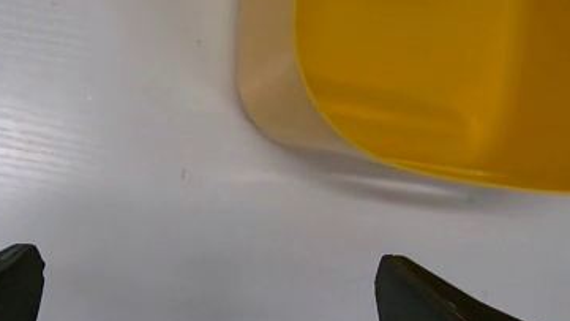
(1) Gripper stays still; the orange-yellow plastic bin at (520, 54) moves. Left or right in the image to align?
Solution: left
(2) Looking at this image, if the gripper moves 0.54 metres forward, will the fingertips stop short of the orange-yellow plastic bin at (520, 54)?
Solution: no
